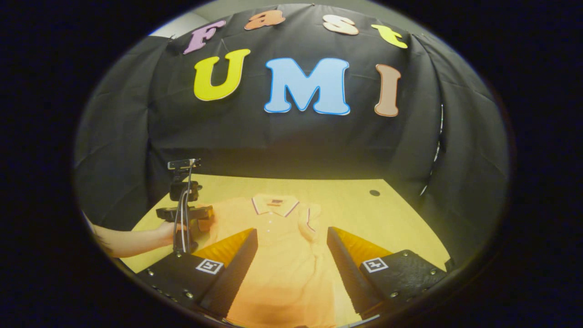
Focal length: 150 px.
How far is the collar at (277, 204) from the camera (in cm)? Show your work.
Actual size ≈ 15.4 cm
Endpoints: (253, 203), (295, 206)
Size in the image = √((295 - 253)² + (206 - 203)²) = 42 px
Distance from the camera = focal length × actual size / size in the image = 150 × 15.4 / 42 = 55.0 cm
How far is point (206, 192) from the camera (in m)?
0.546
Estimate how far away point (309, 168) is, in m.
0.680
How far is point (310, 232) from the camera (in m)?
0.378
